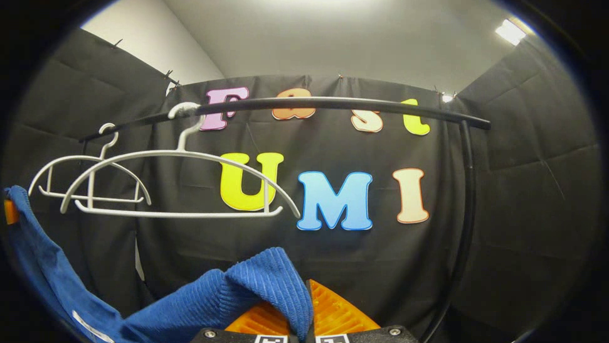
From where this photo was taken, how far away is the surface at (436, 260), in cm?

71.2 cm

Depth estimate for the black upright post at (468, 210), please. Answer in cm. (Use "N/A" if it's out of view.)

20.8 cm

